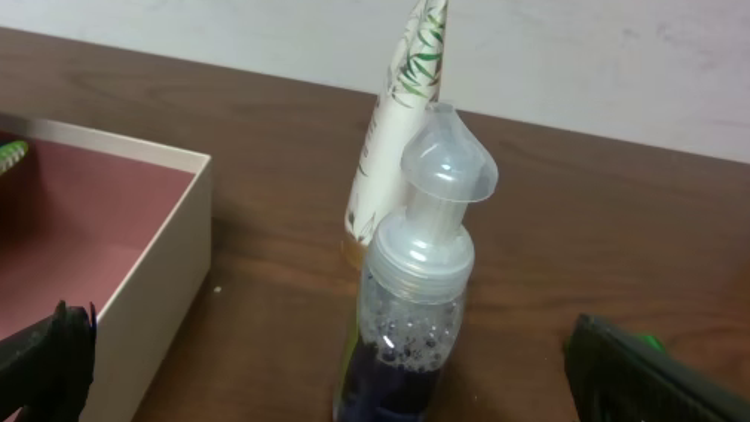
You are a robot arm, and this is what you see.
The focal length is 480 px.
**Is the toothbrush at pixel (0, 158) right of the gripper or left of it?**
left

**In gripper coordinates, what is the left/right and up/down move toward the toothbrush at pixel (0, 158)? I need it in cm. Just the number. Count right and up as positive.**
(-19.8, -4.0)

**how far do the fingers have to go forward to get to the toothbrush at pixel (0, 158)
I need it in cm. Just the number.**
19.2

